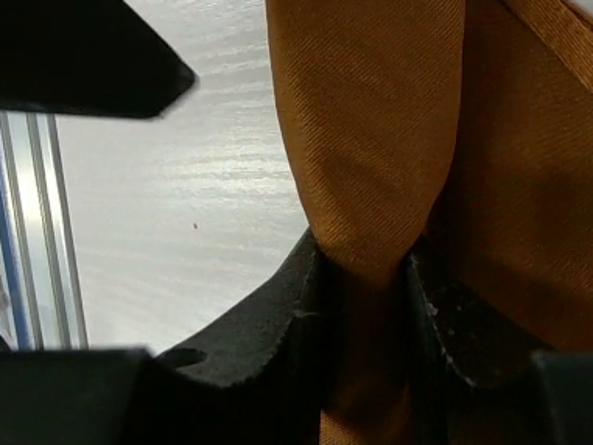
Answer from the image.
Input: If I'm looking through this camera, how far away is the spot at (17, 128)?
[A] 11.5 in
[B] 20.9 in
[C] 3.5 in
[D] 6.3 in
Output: A
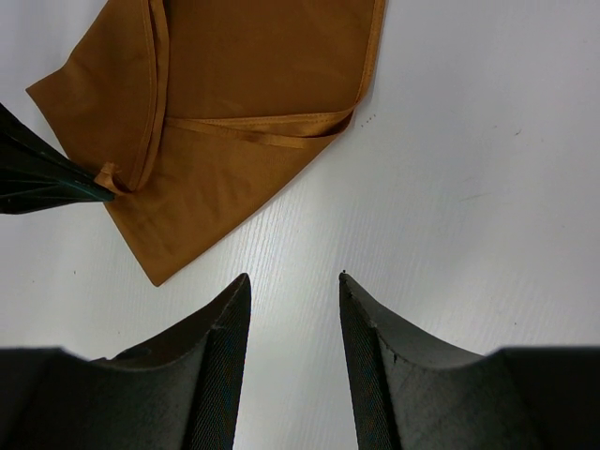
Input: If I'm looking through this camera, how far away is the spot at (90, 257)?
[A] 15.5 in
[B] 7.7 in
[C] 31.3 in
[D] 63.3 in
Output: A
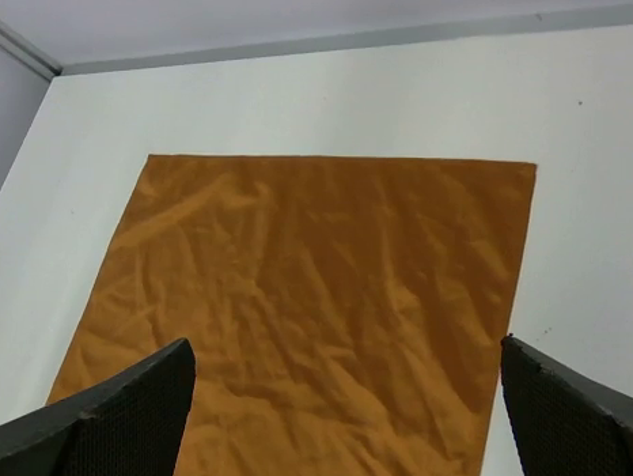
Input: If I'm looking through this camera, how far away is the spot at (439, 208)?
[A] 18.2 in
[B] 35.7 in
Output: A
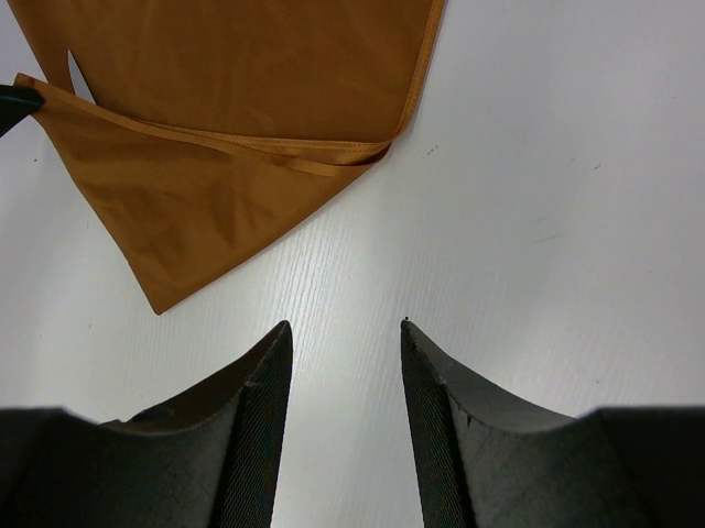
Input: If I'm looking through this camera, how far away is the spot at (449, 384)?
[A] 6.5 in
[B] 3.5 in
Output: B
